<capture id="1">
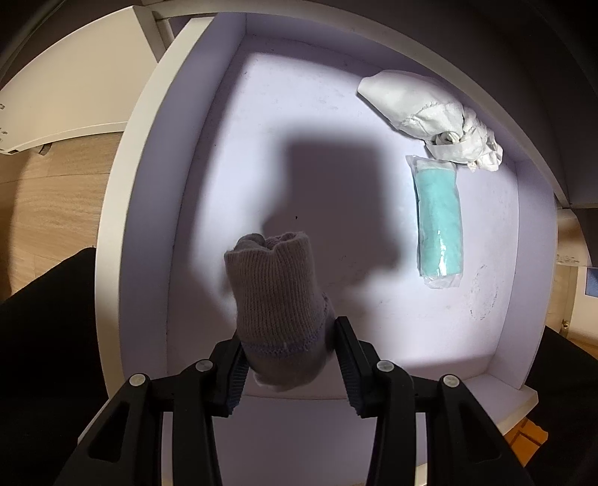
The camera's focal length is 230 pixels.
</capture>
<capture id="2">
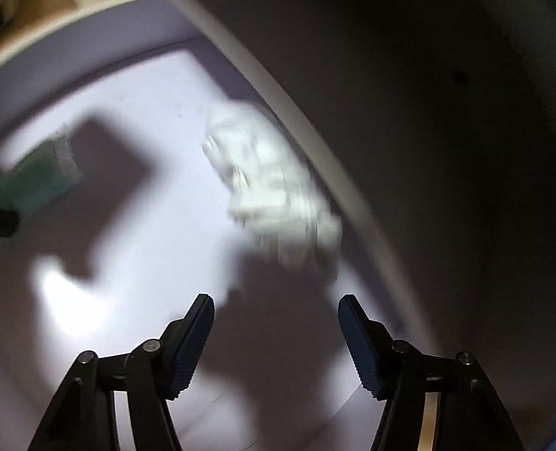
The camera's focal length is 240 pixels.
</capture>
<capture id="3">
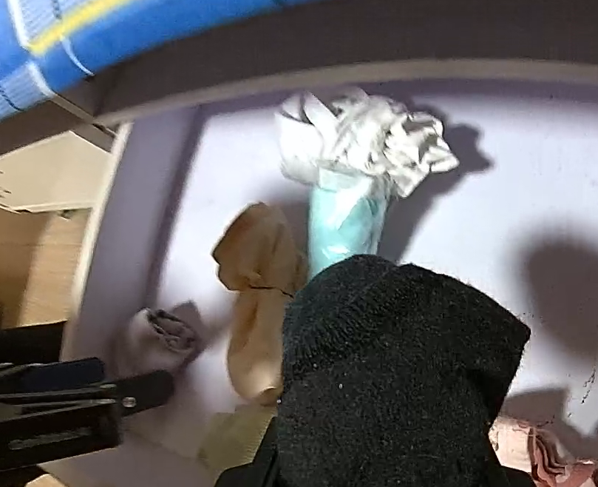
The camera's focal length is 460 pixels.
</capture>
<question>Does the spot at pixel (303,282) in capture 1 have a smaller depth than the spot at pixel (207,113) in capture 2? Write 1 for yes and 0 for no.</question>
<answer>1</answer>
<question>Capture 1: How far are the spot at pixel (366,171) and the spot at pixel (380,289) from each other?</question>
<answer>approx. 10.9 cm</answer>
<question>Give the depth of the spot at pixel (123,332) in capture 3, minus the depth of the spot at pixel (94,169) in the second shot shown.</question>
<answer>22.1 cm</answer>
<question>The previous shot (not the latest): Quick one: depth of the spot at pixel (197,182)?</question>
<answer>approx. 17.2 cm</answer>
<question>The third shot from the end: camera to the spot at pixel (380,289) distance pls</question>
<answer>approx. 20.5 cm</answer>
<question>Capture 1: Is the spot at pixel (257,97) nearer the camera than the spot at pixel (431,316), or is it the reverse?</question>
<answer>the spot at pixel (257,97)</answer>
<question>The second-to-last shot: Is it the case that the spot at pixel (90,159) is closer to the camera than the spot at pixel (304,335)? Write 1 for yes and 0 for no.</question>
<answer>1</answer>
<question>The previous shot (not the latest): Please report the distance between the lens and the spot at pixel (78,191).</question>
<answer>approx. 12.7 cm</answer>
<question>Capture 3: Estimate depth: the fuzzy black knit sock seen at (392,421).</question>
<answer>approx. 8.0 cm</answer>
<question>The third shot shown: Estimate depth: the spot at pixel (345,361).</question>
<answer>approx. 9.0 cm</answer>
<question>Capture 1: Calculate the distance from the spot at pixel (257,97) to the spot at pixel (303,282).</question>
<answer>approx. 18.4 cm</answer>
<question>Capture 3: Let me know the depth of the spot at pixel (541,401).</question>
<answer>approx. 22.2 cm</answer>
